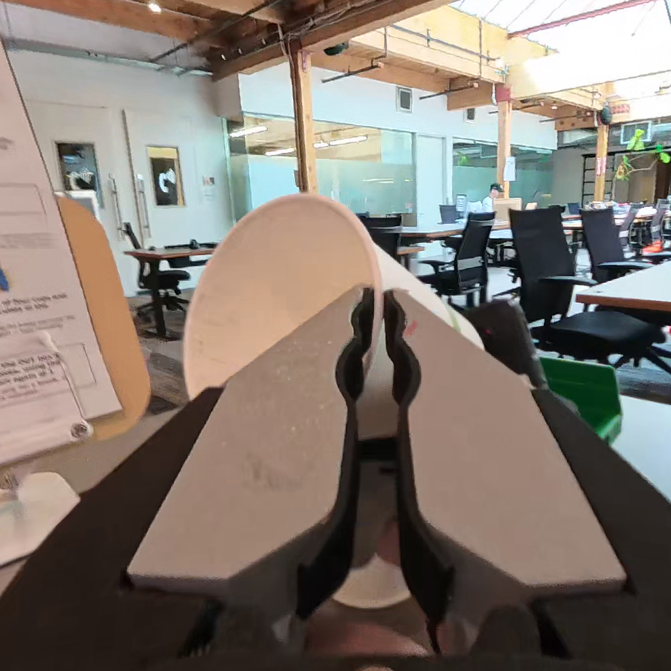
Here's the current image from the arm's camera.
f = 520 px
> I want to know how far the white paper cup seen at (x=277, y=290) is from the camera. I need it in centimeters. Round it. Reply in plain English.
The distance from the camera to the white paper cup seen at (x=277, y=290) is 17 cm.
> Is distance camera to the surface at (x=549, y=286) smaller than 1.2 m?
nope
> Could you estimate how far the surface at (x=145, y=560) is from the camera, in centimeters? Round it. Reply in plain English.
Measured from the camera, the surface at (x=145, y=560) is 7 cm away.
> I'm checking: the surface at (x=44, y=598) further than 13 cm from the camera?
nope
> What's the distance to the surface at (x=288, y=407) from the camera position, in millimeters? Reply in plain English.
The camera sees the surface at (x=288, y=407) at a depth of 92 mm.
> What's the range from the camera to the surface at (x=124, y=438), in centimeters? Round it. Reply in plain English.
The distance between the lens and the surface at (x=124, y=438) is 72 cm.
